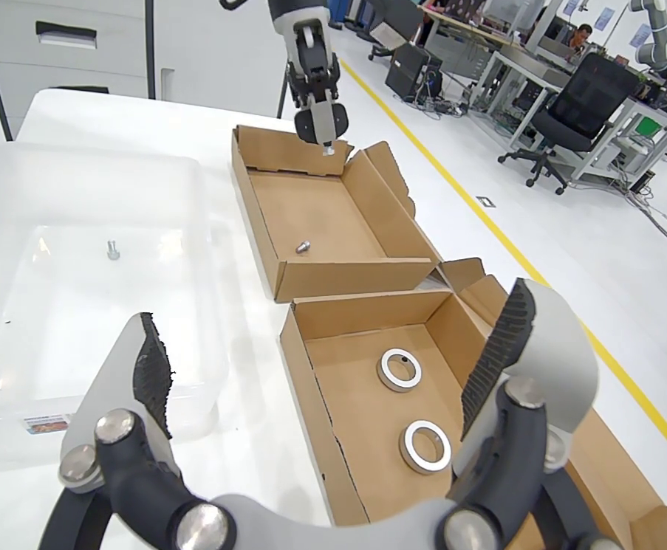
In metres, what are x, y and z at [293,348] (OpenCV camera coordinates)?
(-0.044, 0.073, 0.348)

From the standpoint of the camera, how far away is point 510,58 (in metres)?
3.616

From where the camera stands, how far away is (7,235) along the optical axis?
377 millimetres

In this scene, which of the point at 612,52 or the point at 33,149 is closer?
the point at 33,149

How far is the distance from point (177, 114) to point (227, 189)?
25.1 cm

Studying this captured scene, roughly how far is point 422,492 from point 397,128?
310.1 cm

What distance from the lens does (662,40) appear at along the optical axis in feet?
9.208

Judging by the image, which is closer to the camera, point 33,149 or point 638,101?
point 33,149

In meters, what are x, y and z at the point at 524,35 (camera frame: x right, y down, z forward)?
(2.229, -2.837, 4.132)

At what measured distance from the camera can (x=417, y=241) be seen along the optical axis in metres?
0.528

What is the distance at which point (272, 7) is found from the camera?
33.4 centimetres

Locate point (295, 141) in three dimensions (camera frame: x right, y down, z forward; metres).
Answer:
(-0.073, -0.232, 0.629)

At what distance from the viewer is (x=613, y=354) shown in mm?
1794

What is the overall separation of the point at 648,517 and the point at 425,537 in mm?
583

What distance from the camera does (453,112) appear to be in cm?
382.1

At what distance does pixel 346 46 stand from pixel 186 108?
14.620ft

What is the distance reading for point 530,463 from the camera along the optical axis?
0.212 feet

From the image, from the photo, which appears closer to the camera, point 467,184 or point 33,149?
point 33,149

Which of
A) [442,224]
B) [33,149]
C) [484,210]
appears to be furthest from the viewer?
[484,210]

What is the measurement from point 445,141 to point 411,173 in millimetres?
941

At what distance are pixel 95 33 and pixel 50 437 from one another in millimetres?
999

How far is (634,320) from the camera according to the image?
2047mm

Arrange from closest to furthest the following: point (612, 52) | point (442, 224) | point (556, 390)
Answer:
point (556, 390)
point (442, 224)
point (612, 52)
